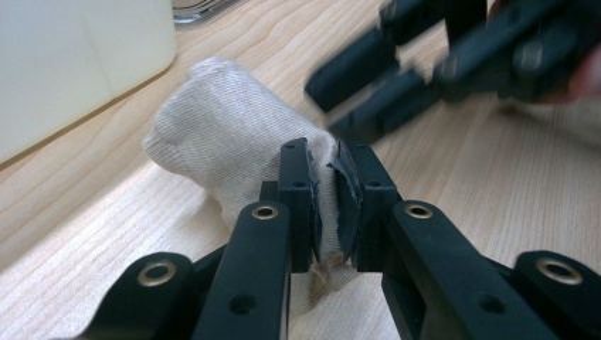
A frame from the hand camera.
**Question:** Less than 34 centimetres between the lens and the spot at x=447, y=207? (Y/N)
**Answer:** Y

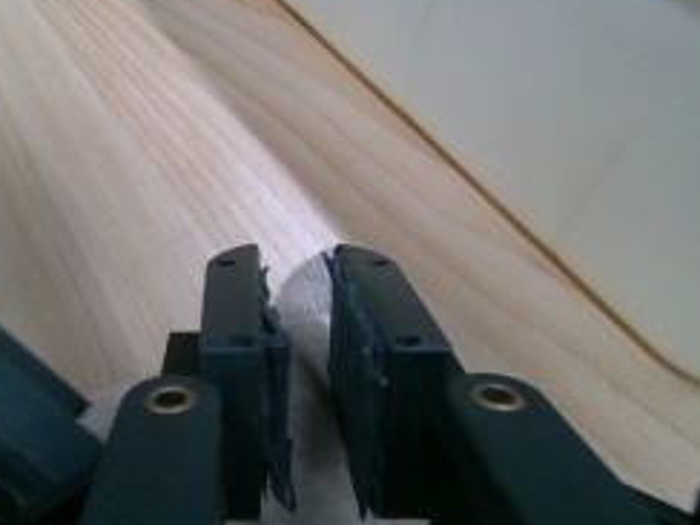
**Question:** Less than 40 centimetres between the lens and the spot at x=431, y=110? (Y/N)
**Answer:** Y

